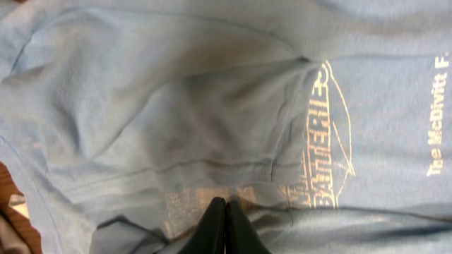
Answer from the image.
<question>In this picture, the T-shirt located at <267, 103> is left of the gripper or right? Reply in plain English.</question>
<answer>Horizontally, the T-shirt located at <267, 103> is offset from the gripper to the right.</answer>
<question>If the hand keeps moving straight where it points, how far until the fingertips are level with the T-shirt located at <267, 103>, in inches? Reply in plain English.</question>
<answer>Along the tool axis, the T-shirt located at <267, 103> sits beyond the tool tip by 2.5 inches.</answer>
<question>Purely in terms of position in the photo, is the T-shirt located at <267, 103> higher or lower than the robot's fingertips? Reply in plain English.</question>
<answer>In the photo, the T-shirt located at <267, 103> appears higher than the robot's fingertips.</answer>
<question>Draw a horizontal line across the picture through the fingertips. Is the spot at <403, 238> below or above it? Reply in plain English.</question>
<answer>The spot at <403, 238> appears below the fingertips in the picture.</answer>
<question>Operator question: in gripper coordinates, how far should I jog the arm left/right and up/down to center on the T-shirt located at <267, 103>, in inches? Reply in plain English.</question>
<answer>To line the gripper up with the T-shirt located at <267, 103> in its own frame, it should move 1.0 inches right and 0.9 inches up.</answer>
